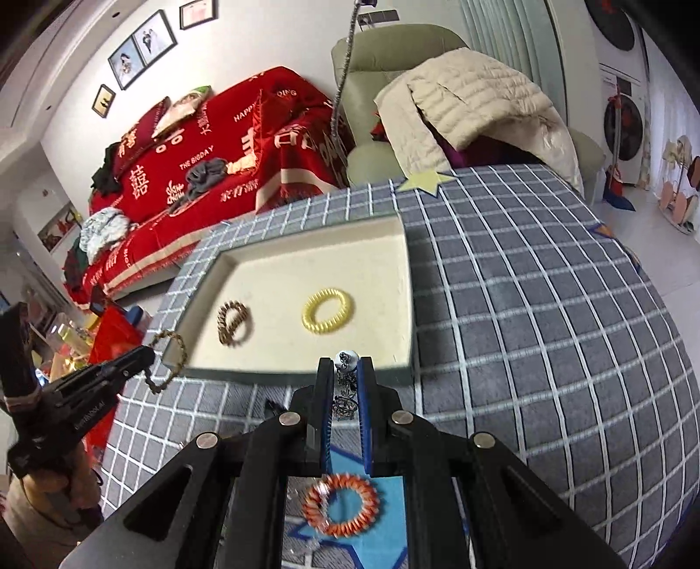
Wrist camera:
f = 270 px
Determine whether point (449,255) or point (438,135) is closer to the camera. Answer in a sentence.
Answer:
Between point (449,255) and point (438,135), the lens is nearest to point (449,255).
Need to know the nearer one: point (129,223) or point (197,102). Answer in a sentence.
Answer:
Looking at point (129,223) and point (197,102), what sits nearer the lens is point (197,102).
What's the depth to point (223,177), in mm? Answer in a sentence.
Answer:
As far as I can tell, point (223,177) is 1254 millimetres from the camera.
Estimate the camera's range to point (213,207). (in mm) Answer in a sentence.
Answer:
The distance from the camera to point (213,207) is 1089 millimetres.
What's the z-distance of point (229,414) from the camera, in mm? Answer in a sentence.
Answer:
From where the picture was taken, point (229,414) is about 240 millimetres away.
